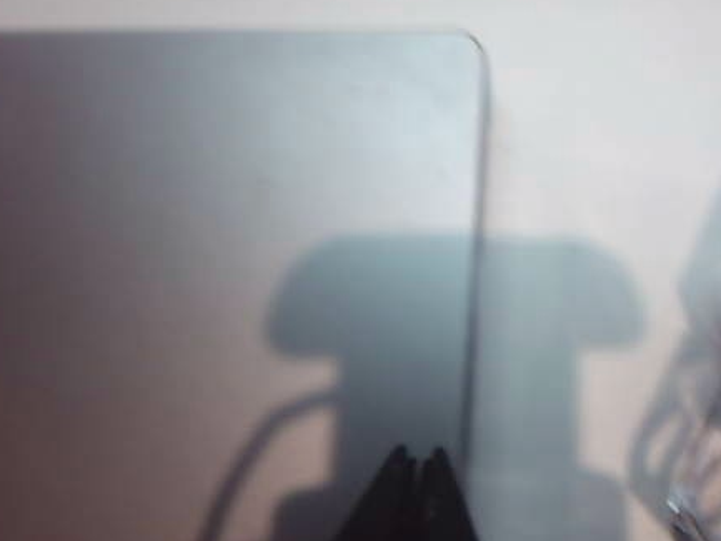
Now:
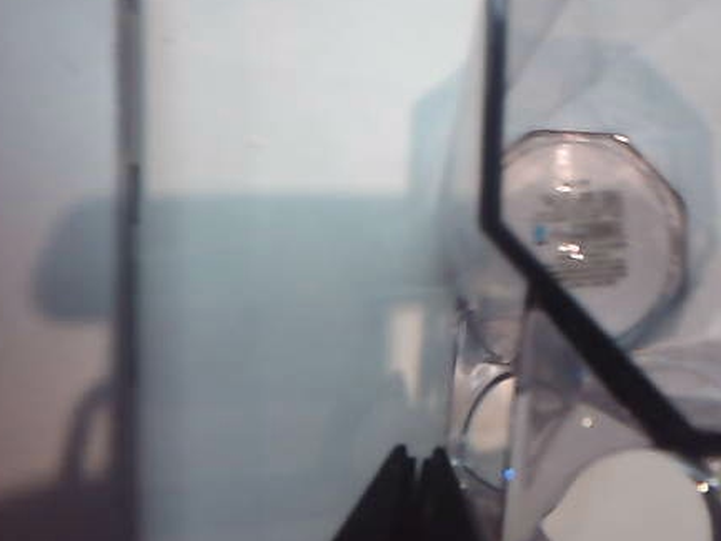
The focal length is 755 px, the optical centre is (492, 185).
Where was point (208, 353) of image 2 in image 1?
[523, 434]
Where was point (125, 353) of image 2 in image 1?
[465, 426]
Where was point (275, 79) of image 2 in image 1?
[594, 189]
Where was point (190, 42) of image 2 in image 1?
[525, 152]
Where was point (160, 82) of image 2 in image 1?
[498, 185]
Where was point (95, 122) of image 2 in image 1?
[458, 222]
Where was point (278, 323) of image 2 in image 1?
[584, 416]
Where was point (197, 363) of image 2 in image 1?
[512, 442]
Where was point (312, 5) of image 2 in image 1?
[631, 124]
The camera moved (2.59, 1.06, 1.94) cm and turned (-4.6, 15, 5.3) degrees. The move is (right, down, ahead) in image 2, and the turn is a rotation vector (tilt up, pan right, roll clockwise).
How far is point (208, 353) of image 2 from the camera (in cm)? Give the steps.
Same point in image 1: (523, 434)
Lens distortion: small
Without the rotation = (523, 434) rotated by (4.6, -15, -5.3) degrees = (345, 378)
Disparity in x = 345 - 208 = 137 px
Pixels from centre = 345 - 492 = -147 px
Depth = (focal length * move right - pixels from centre * move ahead) / disparity = (755 * 2.59 - (-147) * 1.94) / 137 = (1955.45 - (-285.18)) / 137 = 2240.63 / 137 = 16.4 cm
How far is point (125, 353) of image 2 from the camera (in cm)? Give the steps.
Same point in image 1: (465, 426)
Lens distortion: small
Without the rotation = (465, 426) rotated by (4.6, -15, -5.3) degrees = (284, 380)
Disparity in x = 284 - 125 = 159 px
Pixels from centre = 284 - 492 = -208 px
Depth = (focal length * move right - pixels from centre * move ahead) / disparity = (755 * 2.59 - (-208) * 1.94) / 159 = (1955.45 - (-403.52)) / 159 = 2358.97 / 159 = 14.8 cm
